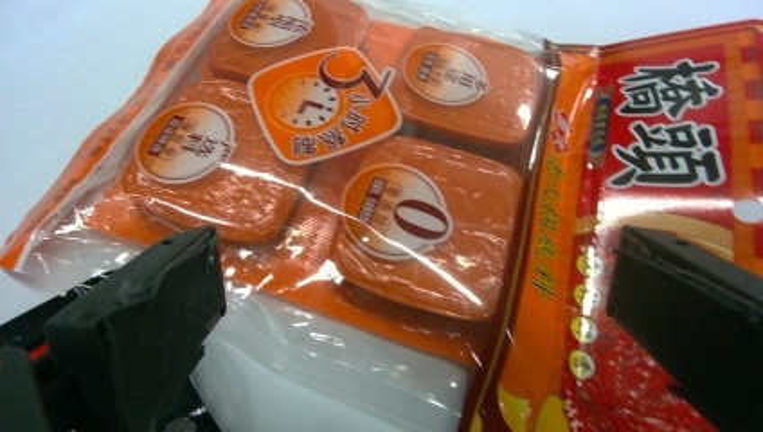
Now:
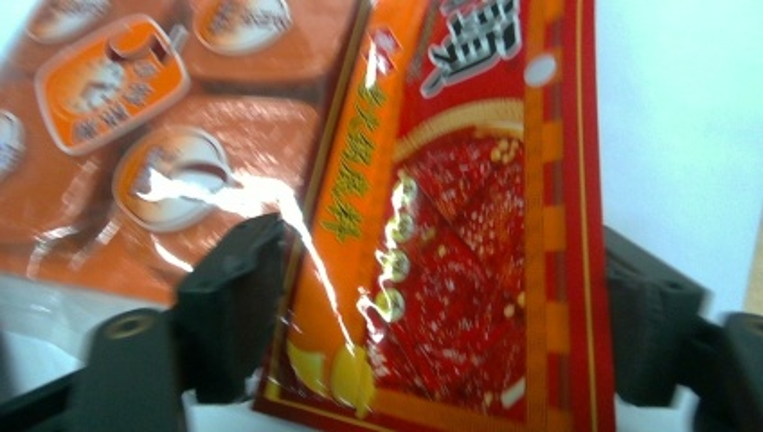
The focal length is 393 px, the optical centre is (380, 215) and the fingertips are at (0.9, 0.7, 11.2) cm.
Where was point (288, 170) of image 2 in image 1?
[501, 227]
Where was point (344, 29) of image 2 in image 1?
[536, 106]
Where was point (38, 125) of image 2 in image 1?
[254, 129]
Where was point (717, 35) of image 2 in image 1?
out of view
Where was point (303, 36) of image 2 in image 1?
[502, 104]
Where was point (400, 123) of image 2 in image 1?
[579, 201]
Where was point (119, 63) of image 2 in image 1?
[334, 90]
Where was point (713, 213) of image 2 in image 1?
out of view
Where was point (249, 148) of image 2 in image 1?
[465, 199]
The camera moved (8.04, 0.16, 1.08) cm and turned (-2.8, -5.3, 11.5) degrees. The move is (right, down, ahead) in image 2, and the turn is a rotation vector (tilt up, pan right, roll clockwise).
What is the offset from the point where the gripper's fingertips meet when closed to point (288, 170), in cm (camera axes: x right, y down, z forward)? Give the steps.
Match in image 1: (501, 227)
Lens distortion: small
Without the rotation = (501, 227) rotated by (2.8, 5.3, -11.5) degrees = (540, 179)
Parallax in x = 540 - 288 = 252 px
Pixels from centre = 540 - 380 = 160 px
Depth = (focal length × move right - pixels from centre × move ahead) / parallax = (393 × 8.04 - 160 × 1.08) / 252 = (3159.72 - 172.8) / 252 = 2986.92 / 252 = 11.9 cm
Right of the camera = (x - centre x) × depth / focal length = (288 - 380) × 11.9 / 393 = -2.8 cm
Down from the camera = (y - centre y) × depth / focal length = (170 - 215) × 11.9 / 393 = -1.4 cm
From the fingertips = (right, down, depth) - fingertips = (-2.8, -1.4, 11.9) - (0.9, 0.7, 11.2) = (-3.7, -2.1, 0.7) cm
Would closing now pinch that exact spot? maybe
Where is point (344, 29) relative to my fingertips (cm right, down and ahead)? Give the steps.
Match in image 1: (536, 106)
Lens distortion: small
Without the rotation = (536, 106) rotated by (2.8, 5.3, -11.5) degrees = (554, 46)
Parallax in x = 554 - 344 = 210 px
Pixels from centre = 554 - 380 = 174 px
Depth = (focal length × move right - pixels from centre × move ahead) / parallax = (393 × 8.04 - 174 × 1.08) / 210 = (3159.72 - 187.92) / 210 = 2971.8 / 210 = 14.2 cm
Right of the camera = (x - centre x) × depth / focal length = (344 - 380) × 14.2 / 393 = -1.3 cm
Down from the camera = (y - centre y) × depth / focal length = (29 - 215) × 14.2 / 393 = -6.7 cm
From the fingertips = (right, down, depth) - fingertips = (-1.3, -6.7, 14.2) - (0.9, 0.7, 11.2) = (-2.2, -7.4, 3.0) cm
Would closing now pinch that exact spot? no
